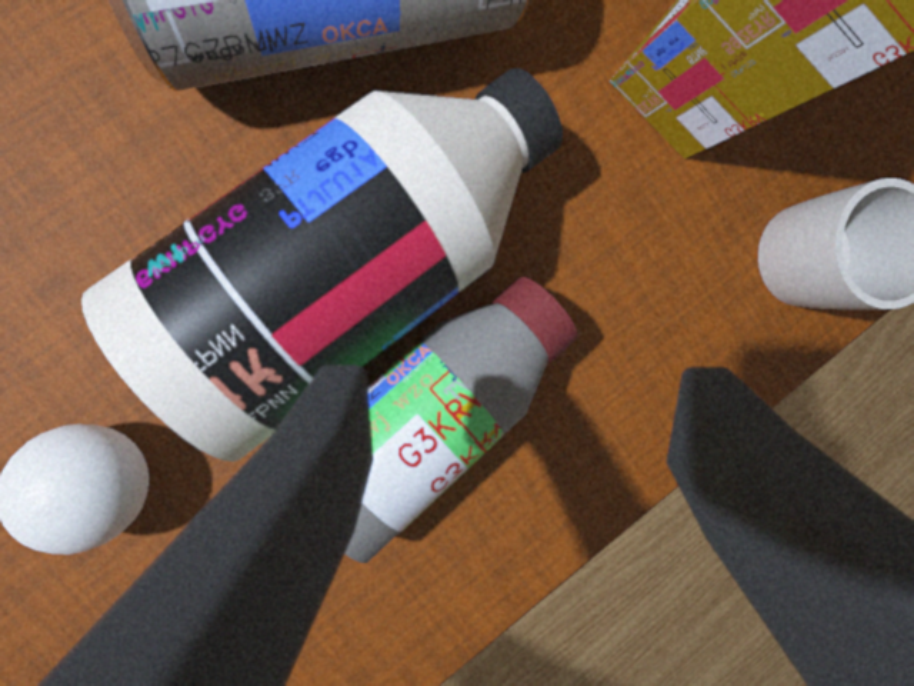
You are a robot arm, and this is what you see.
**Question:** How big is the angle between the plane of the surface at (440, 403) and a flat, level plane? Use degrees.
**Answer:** 15°.

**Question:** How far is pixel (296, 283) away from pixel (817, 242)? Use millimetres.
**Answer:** 190 millimeters.

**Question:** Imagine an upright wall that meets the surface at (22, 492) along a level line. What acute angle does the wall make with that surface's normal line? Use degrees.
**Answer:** 23°.

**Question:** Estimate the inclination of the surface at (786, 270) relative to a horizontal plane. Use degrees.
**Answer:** 87°.

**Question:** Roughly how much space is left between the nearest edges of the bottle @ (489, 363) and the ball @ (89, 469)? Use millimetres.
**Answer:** 43 millimeters.

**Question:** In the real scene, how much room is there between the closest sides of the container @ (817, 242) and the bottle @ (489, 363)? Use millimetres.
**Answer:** 98 millimeters.

